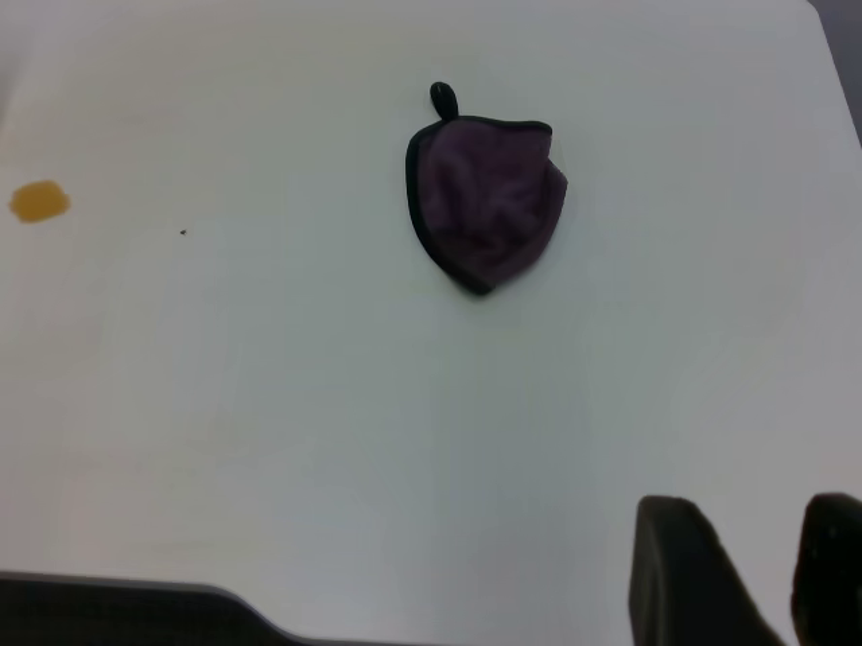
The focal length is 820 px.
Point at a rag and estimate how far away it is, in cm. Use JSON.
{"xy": [488, 202], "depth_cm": 58.7}
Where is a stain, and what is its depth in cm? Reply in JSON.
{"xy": [39, 202], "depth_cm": 58.9}
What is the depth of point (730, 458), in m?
0.512
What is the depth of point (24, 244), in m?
0.569
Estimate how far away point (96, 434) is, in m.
0.500
